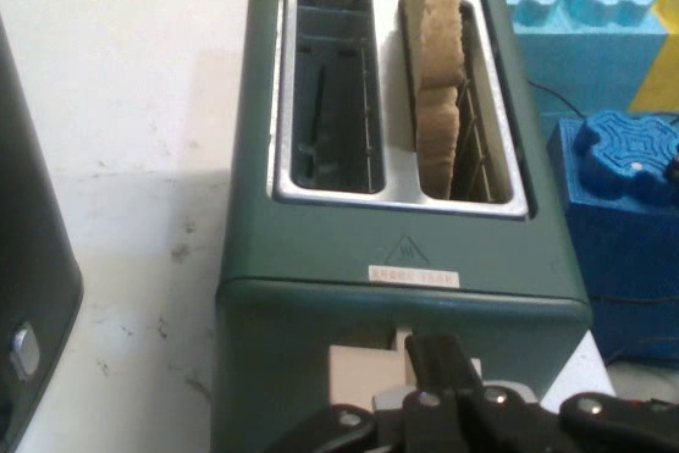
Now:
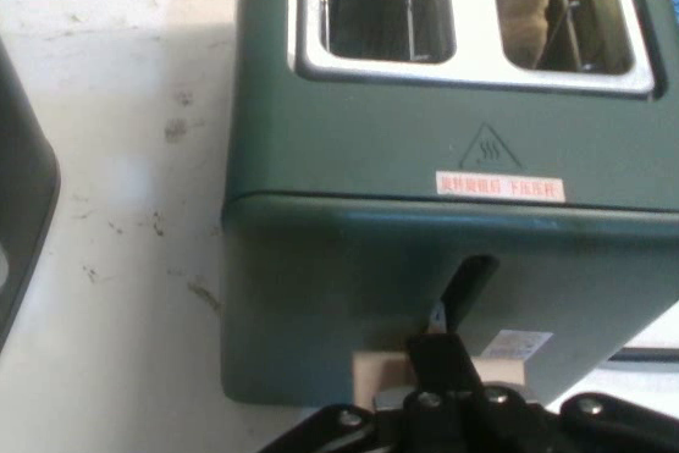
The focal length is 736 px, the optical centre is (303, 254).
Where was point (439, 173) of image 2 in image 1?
[370, 267]
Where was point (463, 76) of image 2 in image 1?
[391, 202]
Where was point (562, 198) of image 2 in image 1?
[457, 285]
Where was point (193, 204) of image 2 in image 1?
[192, 312]
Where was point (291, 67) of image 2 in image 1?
[269, 194]
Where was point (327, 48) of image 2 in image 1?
[295, 182]
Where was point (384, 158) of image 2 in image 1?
[332, 256]
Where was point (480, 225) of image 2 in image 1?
[400, 303]
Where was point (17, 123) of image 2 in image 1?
[56, 242]
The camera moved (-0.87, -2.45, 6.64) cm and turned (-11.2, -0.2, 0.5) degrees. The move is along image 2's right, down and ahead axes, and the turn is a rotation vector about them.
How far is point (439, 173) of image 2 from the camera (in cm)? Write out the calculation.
In image 1: (370, 267)
Lens distortion: small
Without the rotation = (370, 267) rotated by (11.2, 0.2, -0.5) degrees = (373, 121)
Shift in x = 373 − 439 = -66 px
Pixels from centre = 373 − 303 = 70 px
Depth = (focal length × move right − pixels from centre × move ahead) ÷ shift = (736 × (-0.87) − 70 × 6.64) ÷ (-66) = (-640.32 − 464.8) ÷ (-66) = -1105.12 ÷ (-66) = 16.7 cm
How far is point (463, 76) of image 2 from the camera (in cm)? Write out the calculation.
In image 1: (391, 202)
Lens distortion: small
Without the rotation = (391, 202) rotated by (11.2, 0.2, -0.5) degrees = (396, 53)
Shift in x = 396 − 463 = -67 px
Pixels from centre = 396 − 303 = 93 px
Depth = (focal length × move right − pixels from centre × move ahead) ÷ shift = (736 × (-0.87) − 93 × 6.64) ÷ (-67) = (-640.32 − 617.52) ÷ (-67) = -1257.84 ÷ (-67) = 18.8 cm
